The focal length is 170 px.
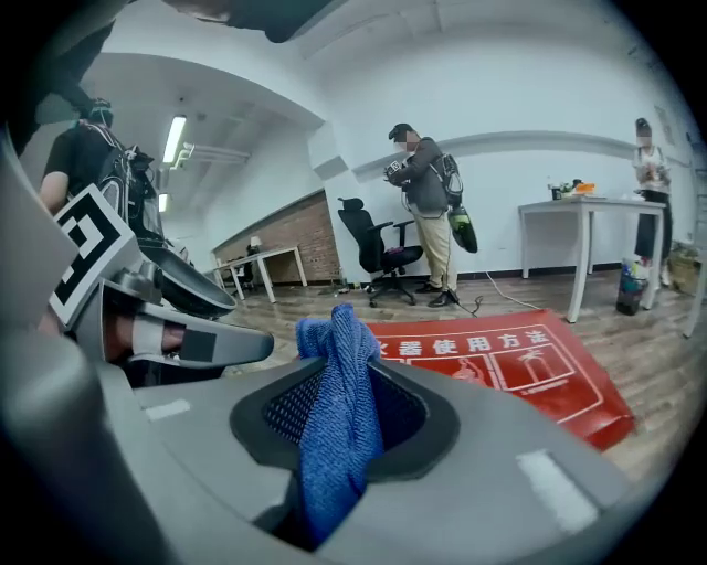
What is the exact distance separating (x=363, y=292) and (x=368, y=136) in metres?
1.764

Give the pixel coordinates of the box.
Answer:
[519,363]

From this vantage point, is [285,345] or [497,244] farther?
[497,244]

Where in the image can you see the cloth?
(338, 408)

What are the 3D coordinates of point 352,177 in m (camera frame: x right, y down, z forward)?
(0.021, -1.159, 1.746)

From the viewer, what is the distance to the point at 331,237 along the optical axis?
230.5cm

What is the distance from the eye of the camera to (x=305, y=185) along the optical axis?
7.025 feet

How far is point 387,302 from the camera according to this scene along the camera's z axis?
1.525m

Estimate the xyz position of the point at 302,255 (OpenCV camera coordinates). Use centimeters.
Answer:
(-80.7, -37.8, 268.8)

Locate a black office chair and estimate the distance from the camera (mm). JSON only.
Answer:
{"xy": [376, 248], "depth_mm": 1360}

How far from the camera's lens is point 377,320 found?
126.5 centimetres

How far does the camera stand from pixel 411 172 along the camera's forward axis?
103.7 centimetres

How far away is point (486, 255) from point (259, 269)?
397.4 cm

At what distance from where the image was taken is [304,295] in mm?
2288

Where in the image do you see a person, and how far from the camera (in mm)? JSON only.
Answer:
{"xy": [425, 210], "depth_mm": 1119}

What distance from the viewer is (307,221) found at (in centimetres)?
243.0

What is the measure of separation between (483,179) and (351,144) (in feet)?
4.724

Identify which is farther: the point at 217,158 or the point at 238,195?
the point at 238,195

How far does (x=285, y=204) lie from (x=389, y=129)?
1.801 meters

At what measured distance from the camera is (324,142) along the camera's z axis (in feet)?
5.170

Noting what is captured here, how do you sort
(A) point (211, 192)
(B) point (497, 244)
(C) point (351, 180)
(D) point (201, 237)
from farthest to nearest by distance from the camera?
(D) point (201, 237) → (A) point (211, 192) → (C) point (351, 180) → (B) point (497, 244)
